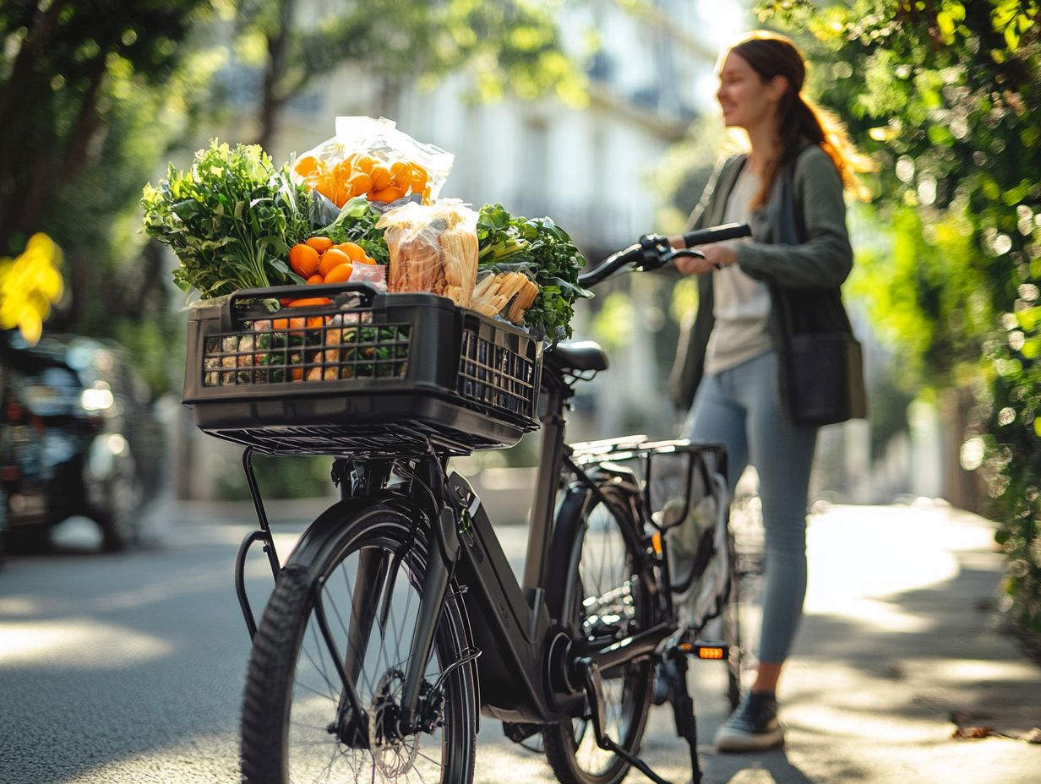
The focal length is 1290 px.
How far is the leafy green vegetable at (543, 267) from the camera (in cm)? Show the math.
Edge pixels: (479, 215), (572, 329)
Physical size ≈ 31.5 cm
Size in the image = √((572 − 479)² + (329 − 215)²) = 147 px
Distance from the camera = focal length × physical size / size in the image = 1290 × 31.5 / 147 = 276.4 cm
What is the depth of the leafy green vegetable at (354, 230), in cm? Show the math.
Edge pixels: (327, 225), (388, 262)
Physical size ≈ 14.2 cm
Size in the image = √((388 − 327)² + (262 − 225)²) = 71 px
Distance from the camera = focal length × physical size / size in the image = 1290 × 14.2 / 71 = 258.0 cm
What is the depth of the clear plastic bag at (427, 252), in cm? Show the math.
Edge pixels: (458, 199), (459, 305)
Physical size ≈ 20.4 cm
Size in the image = √((459 − 458)² + (305 − 199)²) = 106 px
Distance from the camera = focal length × physical size / size in the image = 1290 × 20.4 / 106 = 248.3 cm
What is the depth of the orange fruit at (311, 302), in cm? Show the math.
Edge pixels: (286, 304), (331, 301)
Physical size ≈ 8.4 cm
Size in the image = √((331 − 286)² + (304 − 301)²) = 45 px
Distance from the camera = focal length × physical size / size in the image = 1290 × 8.4 / 45 = 240.8 cm
